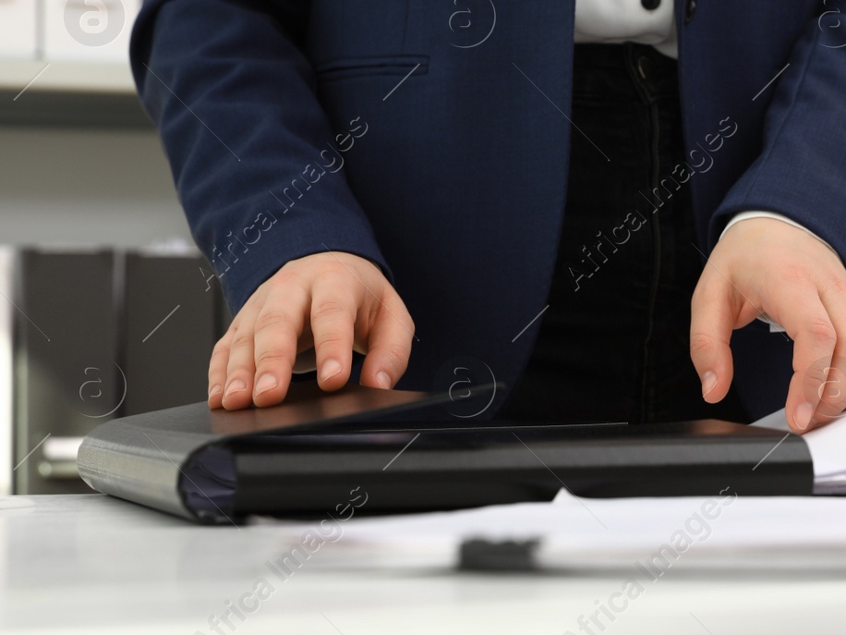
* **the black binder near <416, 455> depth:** 0.739 m
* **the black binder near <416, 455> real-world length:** 0.310 m
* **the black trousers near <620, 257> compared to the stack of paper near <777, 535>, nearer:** The stack of paper
